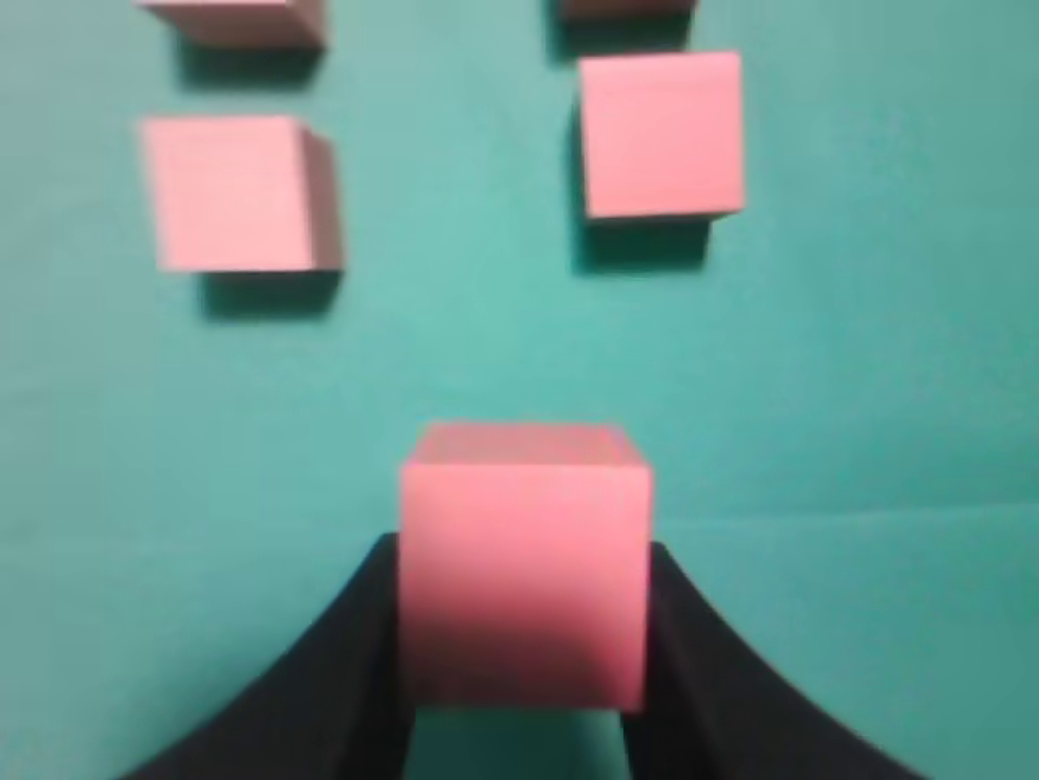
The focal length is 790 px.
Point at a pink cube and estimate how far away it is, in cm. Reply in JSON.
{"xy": [525, 532], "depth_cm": 9.4}
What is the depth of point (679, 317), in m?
0.186
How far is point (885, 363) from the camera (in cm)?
18.7
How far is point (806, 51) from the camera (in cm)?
17.7
